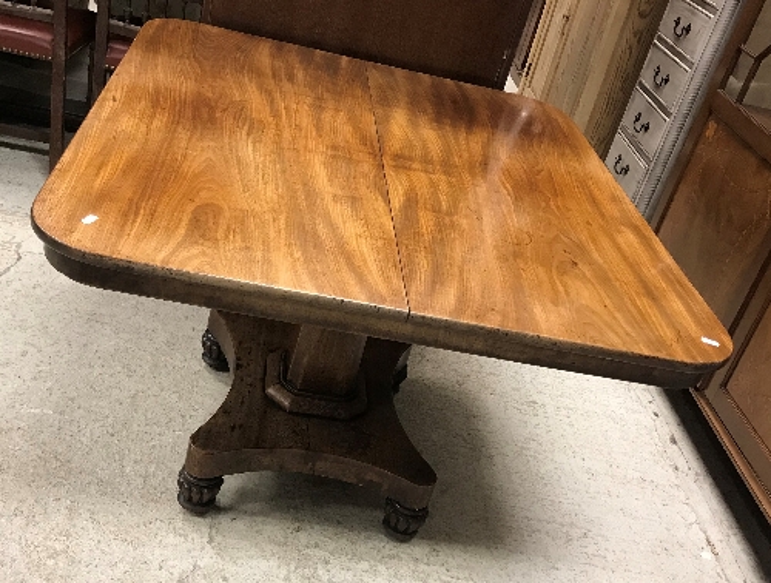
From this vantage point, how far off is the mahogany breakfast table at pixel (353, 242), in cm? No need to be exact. 204 cm
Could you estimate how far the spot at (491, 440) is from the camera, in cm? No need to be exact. 306 cm
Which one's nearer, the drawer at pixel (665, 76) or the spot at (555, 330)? The spot at (555, 330)
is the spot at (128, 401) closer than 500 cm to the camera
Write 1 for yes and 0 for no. 1
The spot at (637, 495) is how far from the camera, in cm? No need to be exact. 301 cm
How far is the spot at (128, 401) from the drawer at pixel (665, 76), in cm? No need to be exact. 204 cm
